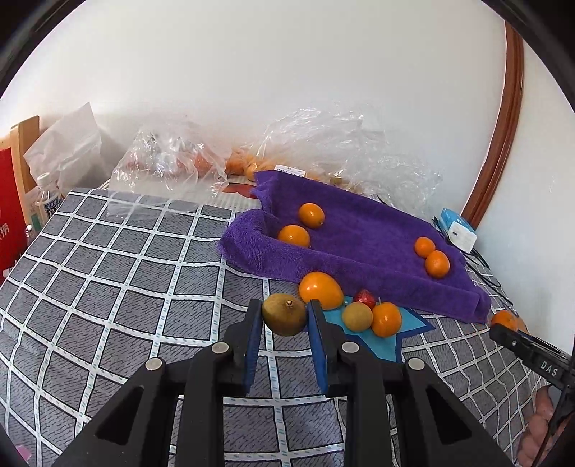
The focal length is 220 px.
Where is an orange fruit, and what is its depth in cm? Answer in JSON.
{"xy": [321, 290], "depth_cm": 18.1}
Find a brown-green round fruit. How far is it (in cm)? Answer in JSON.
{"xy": [285, 314], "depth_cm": 10.7}
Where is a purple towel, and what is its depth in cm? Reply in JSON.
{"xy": [363, 248], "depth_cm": 28.9}
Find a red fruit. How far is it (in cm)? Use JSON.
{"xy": [364, 298], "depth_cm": 19.2}
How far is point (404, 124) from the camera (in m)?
0.420
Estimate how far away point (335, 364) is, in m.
0.072
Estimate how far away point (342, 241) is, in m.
0.287
